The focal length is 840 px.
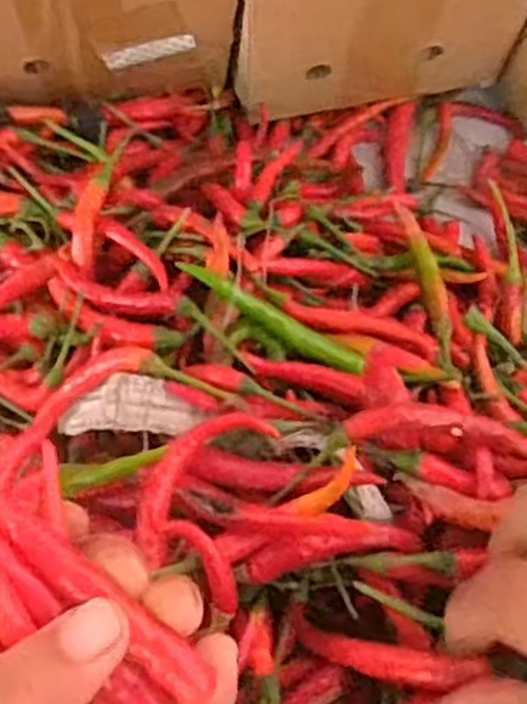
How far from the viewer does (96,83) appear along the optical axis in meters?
0.426

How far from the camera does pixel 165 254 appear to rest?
0.337 m

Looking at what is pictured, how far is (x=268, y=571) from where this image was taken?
27.9 cm

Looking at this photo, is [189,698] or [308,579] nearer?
[189,698]

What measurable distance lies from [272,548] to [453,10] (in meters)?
0.274

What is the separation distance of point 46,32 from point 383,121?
0.192m

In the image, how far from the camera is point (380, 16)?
0.392 meters

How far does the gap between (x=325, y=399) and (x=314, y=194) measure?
0.142 m

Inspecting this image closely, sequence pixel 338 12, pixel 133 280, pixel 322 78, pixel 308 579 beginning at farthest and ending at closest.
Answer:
pixel 322 78 > pixel 338 12 > pixel 133 280 > pixel 308 579

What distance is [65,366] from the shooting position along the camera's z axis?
1.078 feet

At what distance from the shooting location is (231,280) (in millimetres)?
311

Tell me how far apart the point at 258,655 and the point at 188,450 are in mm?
70

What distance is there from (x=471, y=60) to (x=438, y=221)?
9.4 cm

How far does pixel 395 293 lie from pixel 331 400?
7.9 centimetres

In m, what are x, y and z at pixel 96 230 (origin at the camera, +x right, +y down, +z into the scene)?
(-0.068, -0.050, 0.340)

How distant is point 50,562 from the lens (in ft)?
0.685

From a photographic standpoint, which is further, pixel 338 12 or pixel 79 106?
pixel 79 106

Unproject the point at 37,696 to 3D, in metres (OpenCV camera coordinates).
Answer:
(-0.048, 0.073, 0.183)

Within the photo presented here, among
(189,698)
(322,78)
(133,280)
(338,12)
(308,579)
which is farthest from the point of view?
(322,78)

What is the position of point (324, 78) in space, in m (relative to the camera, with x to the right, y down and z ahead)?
(0.031, -0.142, 0.428)

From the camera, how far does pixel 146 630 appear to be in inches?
8.10

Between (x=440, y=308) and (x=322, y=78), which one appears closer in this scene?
(x=440, y=308)

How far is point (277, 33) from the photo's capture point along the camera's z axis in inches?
15.49
